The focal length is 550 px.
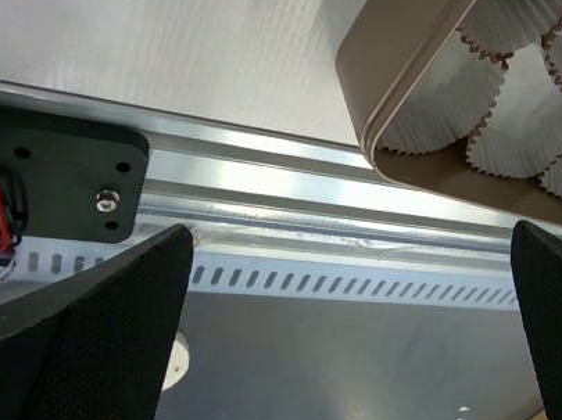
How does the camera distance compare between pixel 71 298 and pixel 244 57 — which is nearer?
pixel 71 298

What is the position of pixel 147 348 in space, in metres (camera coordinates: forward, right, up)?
(0.125, -0.029, -0.030)

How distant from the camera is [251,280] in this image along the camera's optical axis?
34.6 cm

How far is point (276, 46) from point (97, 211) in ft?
0.393

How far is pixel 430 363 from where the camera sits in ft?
1.553

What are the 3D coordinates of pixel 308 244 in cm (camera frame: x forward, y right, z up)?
(32.5, 1.7, -2.0)

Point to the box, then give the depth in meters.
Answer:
(414,22), 0.179 meters

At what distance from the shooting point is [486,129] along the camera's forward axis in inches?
10.28

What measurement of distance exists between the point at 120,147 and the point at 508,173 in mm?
184

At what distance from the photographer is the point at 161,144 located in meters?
0.259

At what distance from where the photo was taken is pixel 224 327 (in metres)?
0.382

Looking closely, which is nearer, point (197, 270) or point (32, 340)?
point (32, 340)

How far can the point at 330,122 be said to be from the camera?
261mm

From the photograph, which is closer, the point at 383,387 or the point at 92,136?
the point at 92,136

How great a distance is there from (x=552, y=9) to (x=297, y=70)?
0.355 ft

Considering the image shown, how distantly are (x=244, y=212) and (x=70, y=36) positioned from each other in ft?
0.412

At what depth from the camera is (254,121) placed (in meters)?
0.255

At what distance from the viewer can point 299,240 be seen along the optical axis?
32.1 cm
